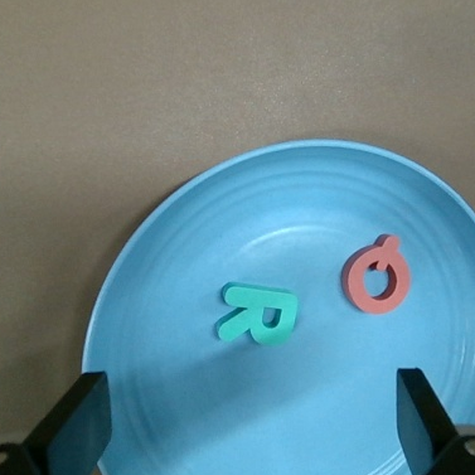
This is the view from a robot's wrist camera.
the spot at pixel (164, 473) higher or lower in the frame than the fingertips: Lower
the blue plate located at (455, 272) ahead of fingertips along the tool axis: 8 cm
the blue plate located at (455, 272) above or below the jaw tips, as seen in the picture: Above
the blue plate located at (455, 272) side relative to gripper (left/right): Right
